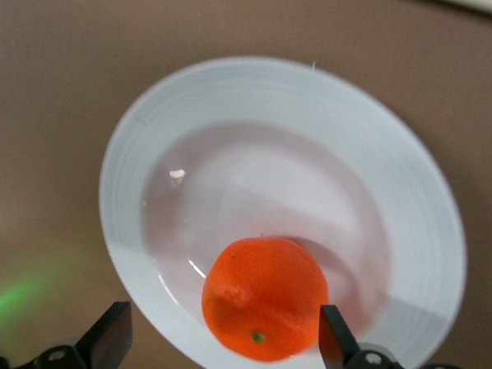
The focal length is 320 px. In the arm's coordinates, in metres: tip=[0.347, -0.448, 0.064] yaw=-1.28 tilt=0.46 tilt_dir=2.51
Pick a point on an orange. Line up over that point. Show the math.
Orange: pixel (264, 299)
Where the gripper would land: (226, 321)
Error right in the picture ≈ 0.020 m
Error up in the picture ≈ 0.018 m
Picture right, in the arm's axes = (cos(yaw), sin(yaw)) = (cos(-1.28), sin(-1.28)) = (0.287, -0.958)
Picture up, in the arm's axes = (-sin(yaw), cos(yaw)) = (0.958, 0.287)
Move = error right × picture right + error up × picture up = 0.020 × (0.287, -0.958) + 0.018 × (0.958, 0.287) = (0.023, -0.014) m
Goal = tip + move = (0.347, -0.448) + (0.023, -0.014) = (0.370, -0.462) m
Distance to move = √(0.023² + (-0.014)²) = 0.027 m
Lined up already (within 0.02 m)? 0.027 ≥ 0.02, so no
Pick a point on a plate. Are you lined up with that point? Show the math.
Plate: pixel (177, 108)
Where the gripper would land: (226, 321)
Error right in the picture ≈ -0.044 m
Error up in the picture ≈ 0.103 m
Picture right, in the arm's axes = (cos(yaw), sin(yaw)) = (cos(-1.28), sin(-1.28)) = (0.287, -0.958)
Picture up, in the arm's axes = (-sin(yaw), cos(yaw)) = (0.958, 0.287)
Move = error right × picture right + error up × picture up = -0.044 × (0.287, -0.958) + 0.103 × (0.958, 0.287) = (0.086, 0.072) m
Goal = tip + move = (0.347, -0.448) + (0.086, 0.072) = (0.433, -0.376) m
Distance to move = √(0.086² + 0.072²) = 0.112 m
Lined up (within 0.02 m)? 0.112 ≥ 0.02, so no
